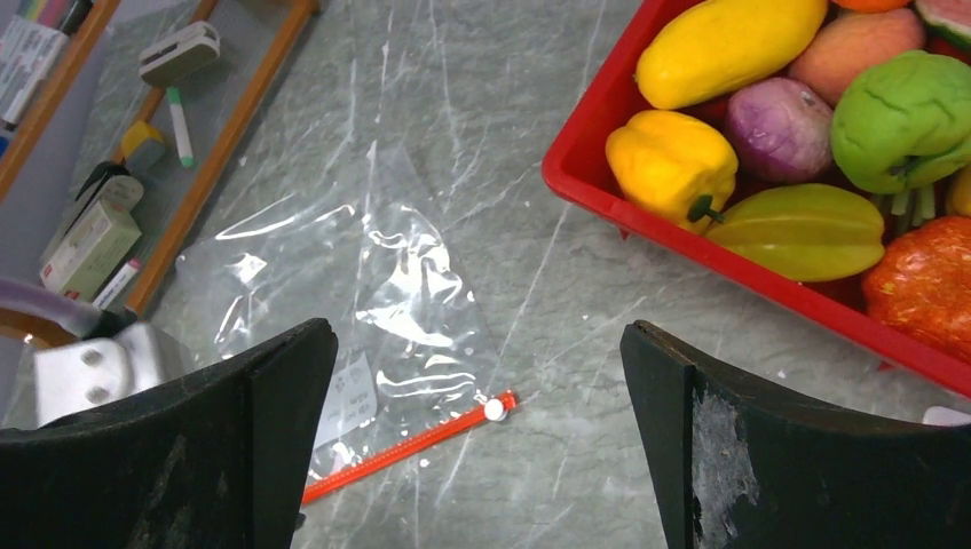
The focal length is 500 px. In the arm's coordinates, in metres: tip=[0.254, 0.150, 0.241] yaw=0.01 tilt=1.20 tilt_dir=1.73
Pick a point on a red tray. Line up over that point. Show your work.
Red tray: pixel (577, 176)
Where the gripper would land: (607, 387)
Offset right in the image ~ 0.000 m
Offset up in the image ~ 0.139 m
Image right, in the arm's axes = (cos(yaw), sin(yaw)) = (cos(0.01), sin(0.01)) = (1.000, 0.010)
Image up, in the arm's axes = (-sin(yaw), cos(yaw)) = (-0.010, 1.000)
Move = offset right * image right + offset up * image up = 0.000 * (1.000, 0.010) + 0.139 * (-0.010, 1.000) = (-0.001, 0.139) m
Target = tip + move = (0.254, 0.150) + (-0.001, 0.139) = (0.253, 0.289) m
Distance to move = sqrt((-0.001)**2 + 0.139**2) = 0.139 m
Lined up already (within 0.02 m)? 0.139 >= 0.02, so no
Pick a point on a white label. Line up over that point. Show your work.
White label: pixel (352, 399)
Where the gripper would land: (607, 387)
Offset right in the image ~ -0.219 m
Offset up in the image ~ -0.004 m
Image right, in the arm's axes = (cos(yaw), sin(yaw)) = (cos(0.01), sin(0.01)) = (1.000, 0.010)
Image up, in the arm's axes = (-sin(yaw), cos(yaw)) = (-0.010, 1.000)
Move = offset right * image right + offset up * image up = -0.219 * (1.000, 0.010) + (-0.004) * (-0.010, 1.000) = (-0.219, -0.006) m
Target = tip + move = (0.254, 0.150) + (-0.219, -0.006) = (0.035, 0.144) m
Distance to move = sqrt((-0.219)**2 + (-0.006)**2) = 0.219 m
Lined up already (within 0.02 m)? 0.219 >= 0.02, so no
